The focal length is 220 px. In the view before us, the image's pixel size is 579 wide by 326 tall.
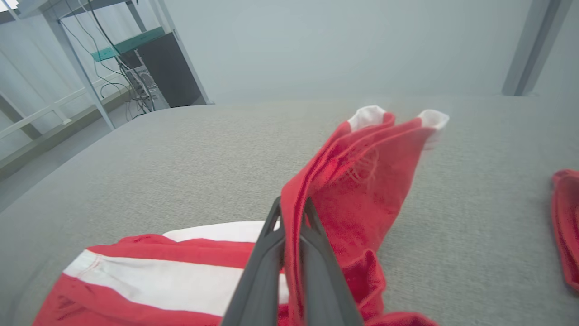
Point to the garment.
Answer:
[362,181]

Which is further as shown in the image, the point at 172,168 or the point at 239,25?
the point at 239,25

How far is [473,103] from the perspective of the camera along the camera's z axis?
295 mm

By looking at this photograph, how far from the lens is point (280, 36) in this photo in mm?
648

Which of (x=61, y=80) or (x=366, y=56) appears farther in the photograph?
(x=61, y=80)

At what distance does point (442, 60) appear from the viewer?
53.3cm

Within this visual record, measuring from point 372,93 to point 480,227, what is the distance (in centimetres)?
57.8

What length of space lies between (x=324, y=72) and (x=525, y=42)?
0.461 metres

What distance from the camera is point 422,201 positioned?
0.189 metres

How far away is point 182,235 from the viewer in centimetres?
22.1

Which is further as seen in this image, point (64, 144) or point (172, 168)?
point (64, 144)

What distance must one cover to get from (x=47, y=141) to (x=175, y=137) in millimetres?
1751

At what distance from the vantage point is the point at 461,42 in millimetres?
494

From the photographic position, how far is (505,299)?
0.130 m

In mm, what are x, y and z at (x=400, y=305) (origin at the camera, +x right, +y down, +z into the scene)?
(73, 81, 143)

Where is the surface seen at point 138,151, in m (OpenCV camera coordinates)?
(-0.288, -0.056, 0.422)

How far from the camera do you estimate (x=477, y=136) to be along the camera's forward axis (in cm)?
23.6

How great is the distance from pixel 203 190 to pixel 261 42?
0.601 m
